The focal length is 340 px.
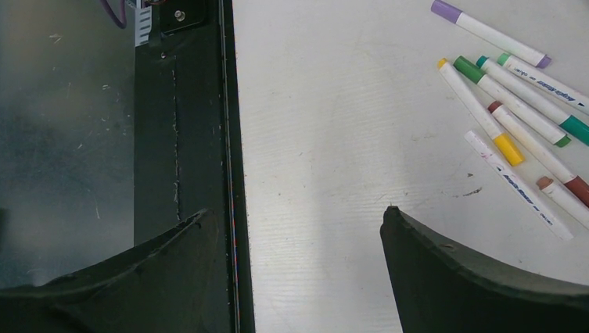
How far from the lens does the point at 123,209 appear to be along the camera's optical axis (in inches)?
17.22

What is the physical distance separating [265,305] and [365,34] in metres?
0.31

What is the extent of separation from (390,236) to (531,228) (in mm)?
232

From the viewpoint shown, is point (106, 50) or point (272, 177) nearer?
point (272, 177)

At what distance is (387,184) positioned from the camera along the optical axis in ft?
1.10

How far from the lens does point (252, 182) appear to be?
1.264ft

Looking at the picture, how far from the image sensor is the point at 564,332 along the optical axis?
0.162 ft

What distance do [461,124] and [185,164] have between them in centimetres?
31.2

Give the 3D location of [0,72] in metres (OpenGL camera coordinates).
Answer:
(-0.482, 0.154, -0.565)

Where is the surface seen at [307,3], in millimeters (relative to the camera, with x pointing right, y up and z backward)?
(15, 191, -399)

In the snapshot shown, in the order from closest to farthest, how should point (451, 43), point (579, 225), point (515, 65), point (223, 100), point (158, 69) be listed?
point (579, 225), point (515, 65), point (451, 43), point (223, 100), point (158, 69)

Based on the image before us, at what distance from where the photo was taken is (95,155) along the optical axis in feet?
1.54

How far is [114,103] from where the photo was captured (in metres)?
0.47

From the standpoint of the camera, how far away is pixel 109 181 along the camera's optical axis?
45.3 cm

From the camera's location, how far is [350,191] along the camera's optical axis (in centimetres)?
34.7

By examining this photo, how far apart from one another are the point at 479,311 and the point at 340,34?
359mm

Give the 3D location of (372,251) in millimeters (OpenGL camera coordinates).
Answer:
(78, -84, -330)

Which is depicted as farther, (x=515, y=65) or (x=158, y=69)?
(x=158, y=69)

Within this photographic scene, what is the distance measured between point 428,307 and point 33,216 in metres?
0.57

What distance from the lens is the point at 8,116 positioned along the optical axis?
541mm

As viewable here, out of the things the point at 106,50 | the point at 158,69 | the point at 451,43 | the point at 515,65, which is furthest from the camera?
the point at 106,50

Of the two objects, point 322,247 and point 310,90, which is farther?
point 310,90

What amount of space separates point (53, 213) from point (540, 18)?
24.77 inches
